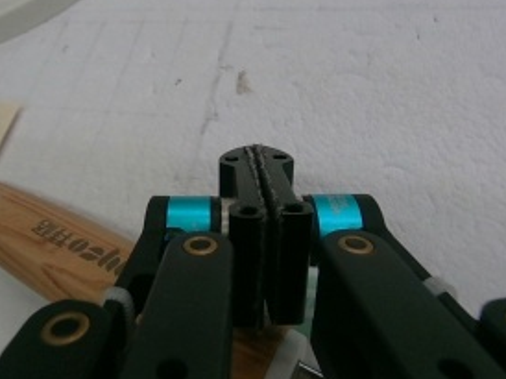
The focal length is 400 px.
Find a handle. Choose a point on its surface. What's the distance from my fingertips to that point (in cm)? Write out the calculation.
Where the fingertips would meet: at (242, 188), depth ≈ 11.2 cm
Handle: at (56, 250), depth ≈ 12.0 cm
Ahead = object depth − fingertip depth = 12.0 − 11.2 = 0.8 cm
Right of the fingertips ≈ -5.5 cm
Down from the fingertips ≈ 1.9 cm
Straight-line distance = √(ahead² + right² + down²) = √(0.8² + (-5.5)² + 1.9²) = 5.9 cm
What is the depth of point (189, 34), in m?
0.164
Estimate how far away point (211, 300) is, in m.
0.057
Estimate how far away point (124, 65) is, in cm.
16.3
